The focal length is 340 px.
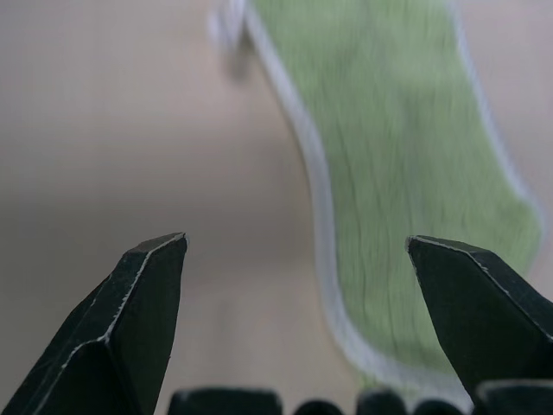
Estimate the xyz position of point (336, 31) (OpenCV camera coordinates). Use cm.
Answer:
(3.5, -9.7, 18.6)

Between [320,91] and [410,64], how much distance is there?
0.201ft

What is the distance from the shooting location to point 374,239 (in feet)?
0.526

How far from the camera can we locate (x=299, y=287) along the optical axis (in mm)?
148

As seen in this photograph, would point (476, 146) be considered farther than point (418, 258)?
Yes

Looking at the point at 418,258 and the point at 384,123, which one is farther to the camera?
the point at 384,123

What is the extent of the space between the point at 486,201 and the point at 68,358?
0.645 ft

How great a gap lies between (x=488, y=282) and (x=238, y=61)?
14.8cm

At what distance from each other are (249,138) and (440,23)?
14.6cm

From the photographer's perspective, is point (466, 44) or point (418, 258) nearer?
point (418, 258)

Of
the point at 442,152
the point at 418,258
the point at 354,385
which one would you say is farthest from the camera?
the point at 442,152

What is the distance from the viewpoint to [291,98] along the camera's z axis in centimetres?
16.9

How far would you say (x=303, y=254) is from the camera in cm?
15.2

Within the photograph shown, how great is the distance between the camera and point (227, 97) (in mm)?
164

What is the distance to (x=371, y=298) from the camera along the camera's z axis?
0.153 m

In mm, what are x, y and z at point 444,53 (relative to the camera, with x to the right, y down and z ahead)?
(103, -92, 201)

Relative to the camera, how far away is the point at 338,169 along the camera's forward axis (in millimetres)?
166

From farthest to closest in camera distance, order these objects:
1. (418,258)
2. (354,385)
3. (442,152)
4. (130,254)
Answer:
(442,152) → (354,385) → (418,258) → (130,254)

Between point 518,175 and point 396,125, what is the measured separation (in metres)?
0.079

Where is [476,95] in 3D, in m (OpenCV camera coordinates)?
(0.120, -0.066, 0.199)

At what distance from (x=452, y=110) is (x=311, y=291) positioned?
132 millimetres

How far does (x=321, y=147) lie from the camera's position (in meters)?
0.164

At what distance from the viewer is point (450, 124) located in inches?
7.41
